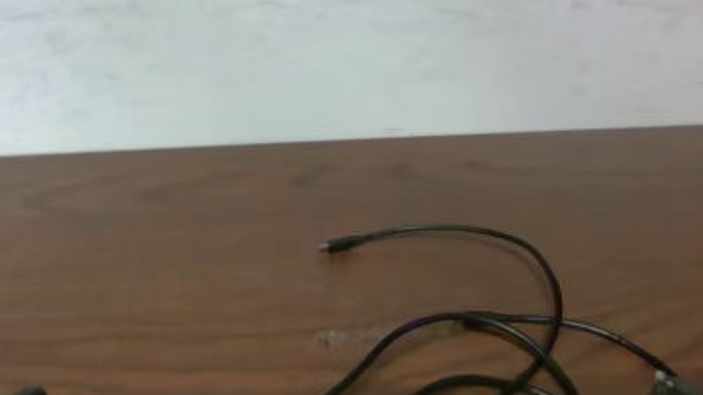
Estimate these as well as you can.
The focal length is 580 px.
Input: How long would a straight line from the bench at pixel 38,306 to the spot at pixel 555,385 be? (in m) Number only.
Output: 0.331
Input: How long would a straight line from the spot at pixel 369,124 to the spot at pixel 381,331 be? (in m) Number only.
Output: 0.303
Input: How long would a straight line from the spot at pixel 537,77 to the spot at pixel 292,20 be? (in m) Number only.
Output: 0.255
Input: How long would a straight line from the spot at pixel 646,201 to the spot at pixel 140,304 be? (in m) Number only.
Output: 0.414
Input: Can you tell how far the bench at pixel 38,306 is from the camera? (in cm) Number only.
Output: 38.0
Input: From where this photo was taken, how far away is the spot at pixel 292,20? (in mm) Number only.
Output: 561
